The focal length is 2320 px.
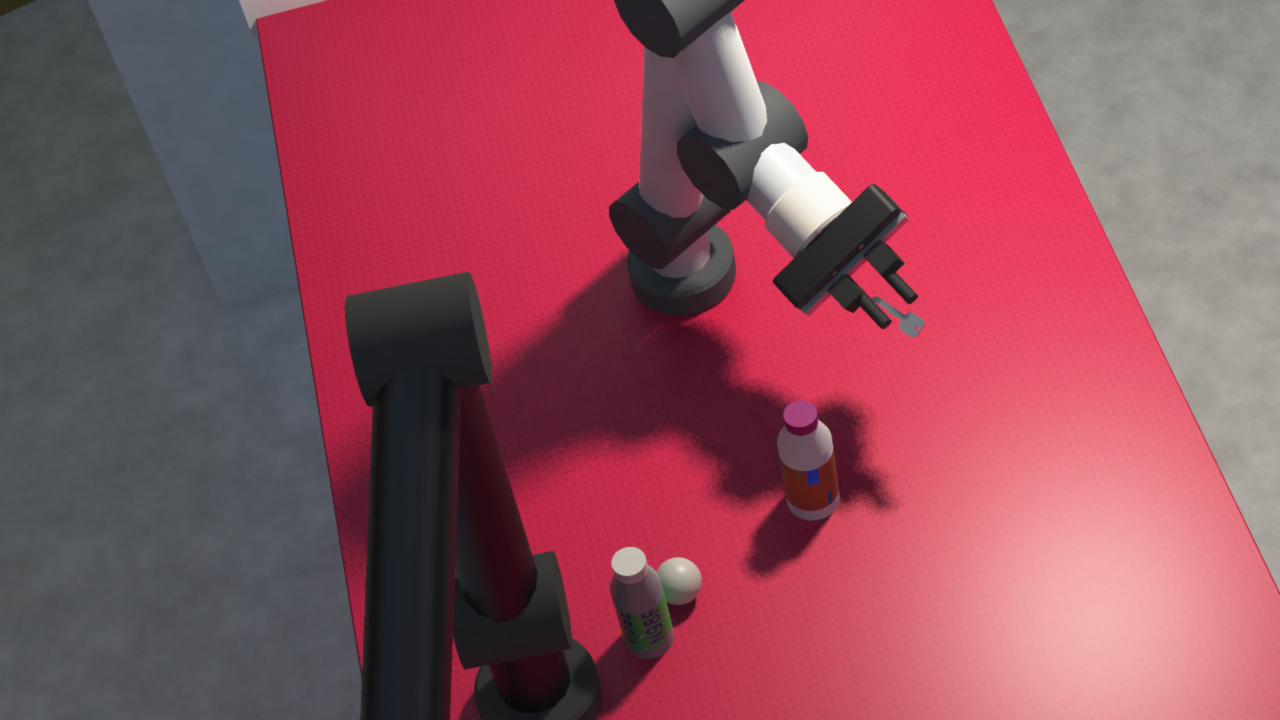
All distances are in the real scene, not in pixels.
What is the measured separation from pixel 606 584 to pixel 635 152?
21.81 inches

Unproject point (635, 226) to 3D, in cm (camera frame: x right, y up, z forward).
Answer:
(-0.4, 13.0, 225.7)

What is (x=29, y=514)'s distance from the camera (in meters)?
3.305

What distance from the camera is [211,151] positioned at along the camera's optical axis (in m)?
3.265

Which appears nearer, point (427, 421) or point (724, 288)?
point (427, 421)

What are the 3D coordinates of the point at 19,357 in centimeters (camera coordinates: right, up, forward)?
(-93.8, 0.4, 350.2)

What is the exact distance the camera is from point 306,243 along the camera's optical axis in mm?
2471

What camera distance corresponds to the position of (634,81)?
255.4cm

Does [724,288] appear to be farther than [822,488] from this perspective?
Yes

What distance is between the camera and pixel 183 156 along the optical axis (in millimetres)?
3261

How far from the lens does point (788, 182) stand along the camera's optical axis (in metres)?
2.078

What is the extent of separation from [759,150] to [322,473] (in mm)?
1355

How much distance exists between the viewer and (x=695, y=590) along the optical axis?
2.087m

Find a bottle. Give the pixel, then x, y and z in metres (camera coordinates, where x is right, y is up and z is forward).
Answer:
(807,463), at (0.150, -0.093, 2.078)

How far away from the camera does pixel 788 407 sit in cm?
206.9

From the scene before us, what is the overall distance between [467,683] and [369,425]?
12.93 inches

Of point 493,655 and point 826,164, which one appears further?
point 826,164

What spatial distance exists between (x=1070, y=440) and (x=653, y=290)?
0.440 metres
